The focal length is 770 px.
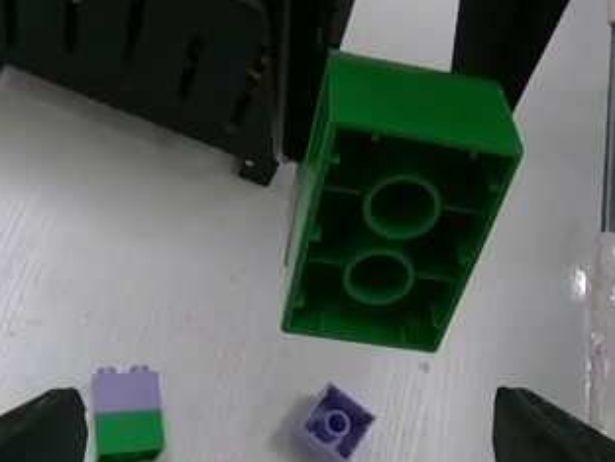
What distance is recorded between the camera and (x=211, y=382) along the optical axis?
1.335ft

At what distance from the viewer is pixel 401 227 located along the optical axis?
0.13 m

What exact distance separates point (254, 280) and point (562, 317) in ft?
0.68

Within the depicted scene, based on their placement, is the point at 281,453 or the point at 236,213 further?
the point at 236,213

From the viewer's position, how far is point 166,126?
450 millimetres

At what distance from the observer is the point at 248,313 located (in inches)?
17.00

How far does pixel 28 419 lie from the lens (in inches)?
4.81

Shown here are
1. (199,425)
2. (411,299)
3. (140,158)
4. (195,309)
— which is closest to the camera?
(411,299)

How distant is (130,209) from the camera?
43.9 centimetres

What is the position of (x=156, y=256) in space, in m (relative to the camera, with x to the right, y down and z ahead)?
(-0.084, 0.015, 0.431)

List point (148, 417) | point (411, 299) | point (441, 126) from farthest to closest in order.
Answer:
point (148, 417)
point (411, 299)
point (441, 126)

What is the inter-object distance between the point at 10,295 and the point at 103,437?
9.8 centimetres

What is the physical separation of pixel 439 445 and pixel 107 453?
189mm

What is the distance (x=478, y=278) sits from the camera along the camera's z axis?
49.1 cm

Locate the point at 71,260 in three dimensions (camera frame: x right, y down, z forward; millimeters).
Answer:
(-127, 16, 414)

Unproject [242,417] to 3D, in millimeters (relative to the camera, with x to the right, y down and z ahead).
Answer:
(-35, 100, 403)

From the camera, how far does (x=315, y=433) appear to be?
39.9 centimetres

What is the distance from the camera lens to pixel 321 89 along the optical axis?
0.14 m

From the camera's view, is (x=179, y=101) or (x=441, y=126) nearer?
(x=441, y=126)

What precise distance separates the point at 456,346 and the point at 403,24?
245mm

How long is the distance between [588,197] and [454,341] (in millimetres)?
169

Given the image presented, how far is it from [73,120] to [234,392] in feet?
0.60
